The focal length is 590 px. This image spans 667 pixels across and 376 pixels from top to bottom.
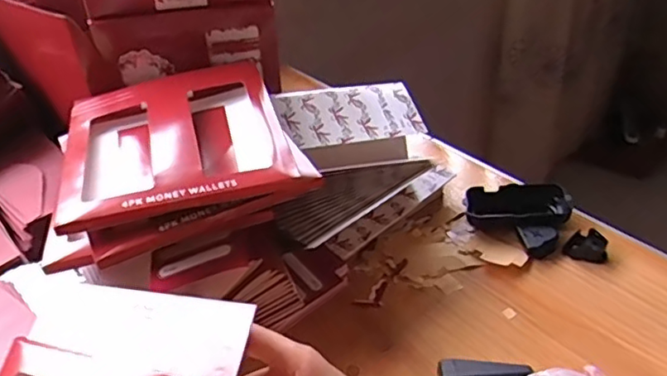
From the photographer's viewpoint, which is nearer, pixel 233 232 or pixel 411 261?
pixel 233 232

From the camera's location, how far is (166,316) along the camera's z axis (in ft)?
1.326

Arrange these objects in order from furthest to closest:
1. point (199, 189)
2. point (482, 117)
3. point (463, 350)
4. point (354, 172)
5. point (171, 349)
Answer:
point (482, 117)
point (354, 172)
point (463, 350)
point (199, 189)
point (171, 349)

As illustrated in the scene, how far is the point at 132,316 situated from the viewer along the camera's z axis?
1.367 feet

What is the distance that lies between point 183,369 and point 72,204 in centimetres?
17.8

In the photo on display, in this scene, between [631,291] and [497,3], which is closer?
[631,291]

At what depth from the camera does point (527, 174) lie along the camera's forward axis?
2.017 m

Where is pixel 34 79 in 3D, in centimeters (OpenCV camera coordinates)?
(-38.6, -14.0, 76.2)

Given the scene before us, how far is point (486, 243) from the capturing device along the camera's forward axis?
0.632 metres

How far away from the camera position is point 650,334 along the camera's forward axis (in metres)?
0.535

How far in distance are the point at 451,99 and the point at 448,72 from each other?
119 millimetres

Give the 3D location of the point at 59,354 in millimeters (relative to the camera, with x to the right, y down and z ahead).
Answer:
(-193, 118, 417)

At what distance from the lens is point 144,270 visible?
0.506 m

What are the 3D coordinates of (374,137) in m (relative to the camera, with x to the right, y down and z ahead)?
(0.043, -0.052, 0.614)

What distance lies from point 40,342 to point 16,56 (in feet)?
1.539

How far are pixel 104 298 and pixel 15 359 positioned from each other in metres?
0.076

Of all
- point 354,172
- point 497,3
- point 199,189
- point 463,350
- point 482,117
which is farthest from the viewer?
point 482,117

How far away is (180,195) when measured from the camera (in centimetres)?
47.3

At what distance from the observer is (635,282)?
0.582 metres

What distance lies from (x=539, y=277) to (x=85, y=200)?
433mm

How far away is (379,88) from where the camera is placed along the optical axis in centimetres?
66.8

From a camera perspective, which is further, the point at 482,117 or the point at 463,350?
the point at 482,117

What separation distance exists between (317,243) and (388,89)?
0.685 feet
